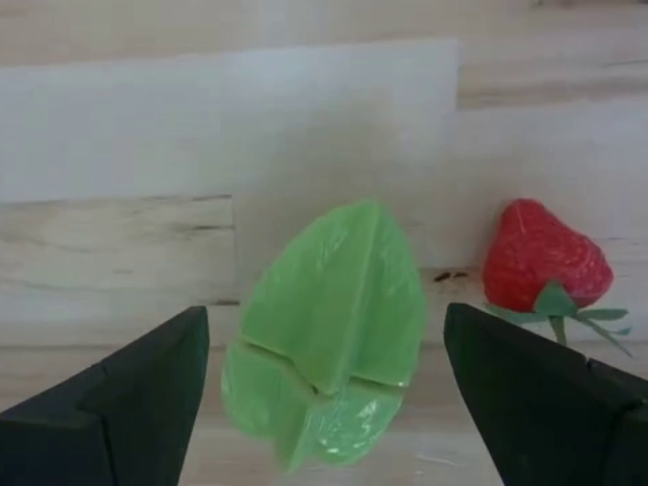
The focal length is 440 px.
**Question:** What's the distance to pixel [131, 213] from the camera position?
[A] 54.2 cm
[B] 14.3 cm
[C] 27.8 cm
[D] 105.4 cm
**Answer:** [B] 14.3 cm

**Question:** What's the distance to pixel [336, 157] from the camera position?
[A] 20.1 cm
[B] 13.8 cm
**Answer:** [B] 13.8 cm

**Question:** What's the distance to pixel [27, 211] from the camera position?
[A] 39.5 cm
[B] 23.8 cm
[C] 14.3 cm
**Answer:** [C] 14.3 cm

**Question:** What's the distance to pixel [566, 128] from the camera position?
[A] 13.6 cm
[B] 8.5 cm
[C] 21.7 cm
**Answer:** [A] 13.6 cm

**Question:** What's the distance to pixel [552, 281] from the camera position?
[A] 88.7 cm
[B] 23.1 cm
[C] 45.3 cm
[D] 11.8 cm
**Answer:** [D] 11.8 cm

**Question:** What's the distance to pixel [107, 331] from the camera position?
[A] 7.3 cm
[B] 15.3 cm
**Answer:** [B] 15.3 cm

